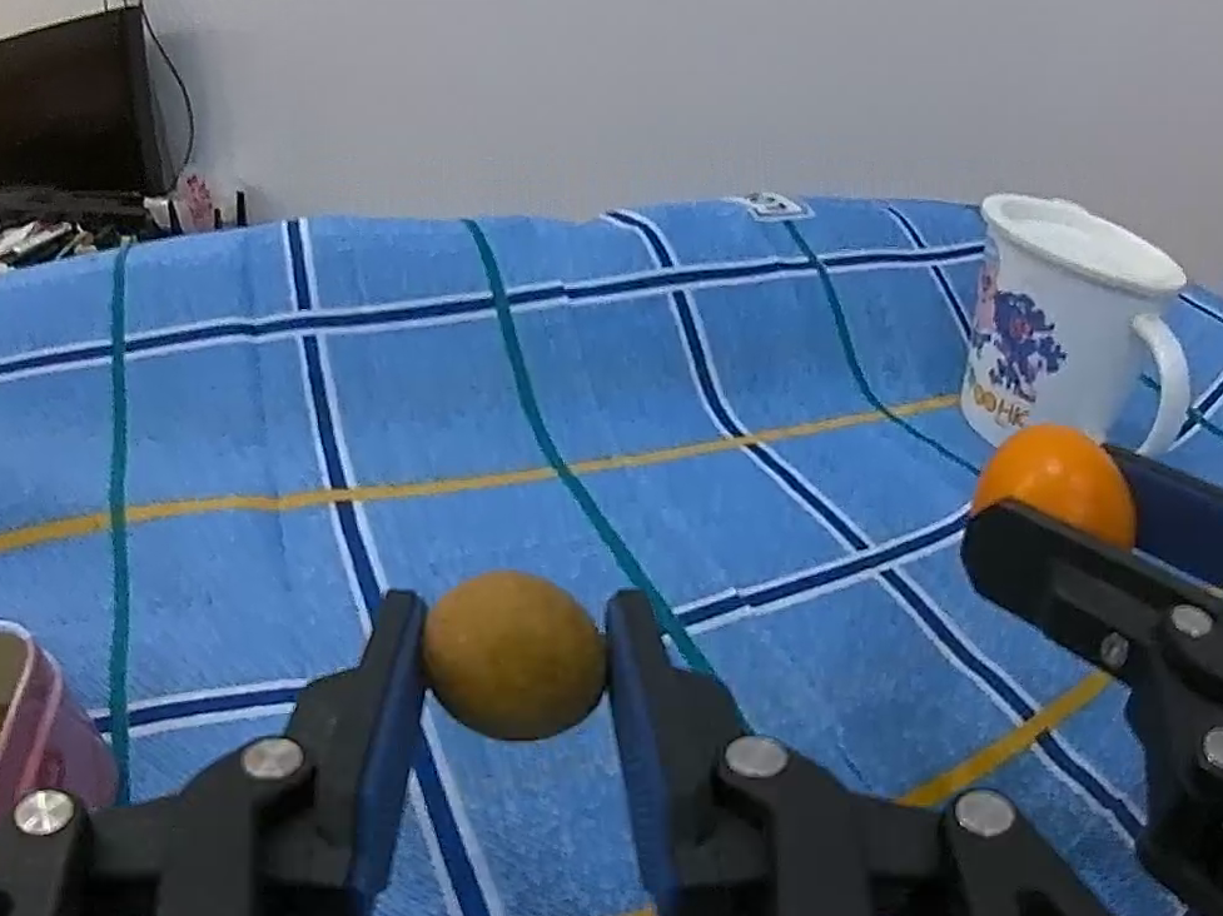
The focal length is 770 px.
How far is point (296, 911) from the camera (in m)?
0.07
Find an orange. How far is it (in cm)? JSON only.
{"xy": [1054, 471], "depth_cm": 11.5}
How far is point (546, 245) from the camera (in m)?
0.32
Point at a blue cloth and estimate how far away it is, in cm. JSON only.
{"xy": [303, 363], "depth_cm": 28.3}
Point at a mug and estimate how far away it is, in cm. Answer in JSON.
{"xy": [1075, 290], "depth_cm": 22.9}
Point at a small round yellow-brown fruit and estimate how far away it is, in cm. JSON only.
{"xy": [512, 651], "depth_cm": 10.5}
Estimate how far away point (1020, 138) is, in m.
0.94
